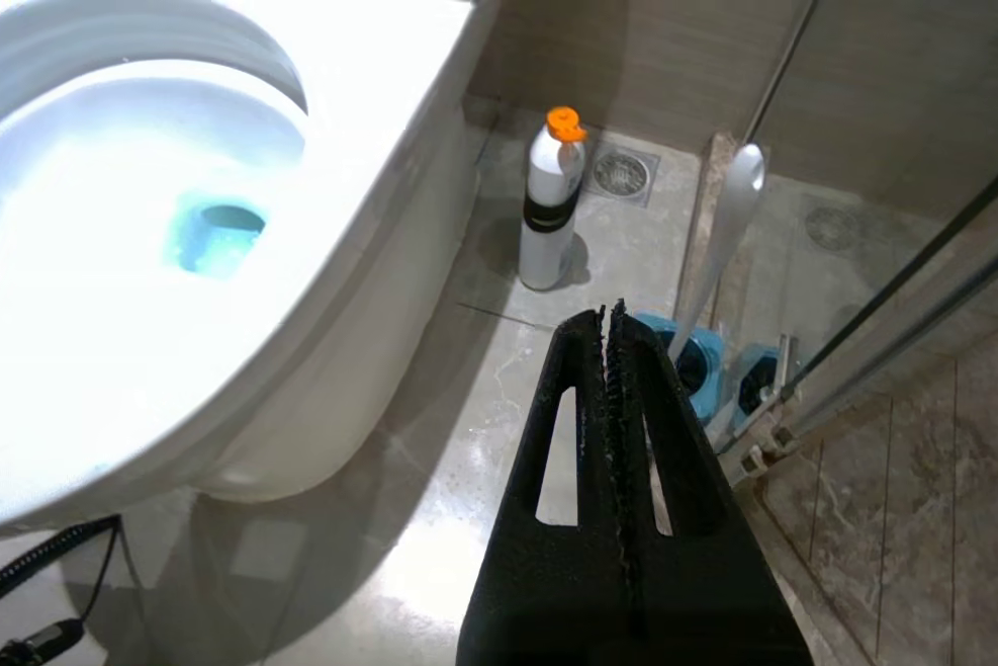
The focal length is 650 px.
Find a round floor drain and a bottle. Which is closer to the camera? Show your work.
Round floor drain: at (829, 224), depth ≈ 93.6 cm
Bottle: at (555, 175), depth ≈ 67.6 cm
Comparison: 67.6 < 93.6
Answer: bottle
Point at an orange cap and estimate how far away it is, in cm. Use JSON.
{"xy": [568, 133], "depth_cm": 63.8}
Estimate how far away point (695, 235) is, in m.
0.885
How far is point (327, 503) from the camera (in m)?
0.741
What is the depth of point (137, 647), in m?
0.668
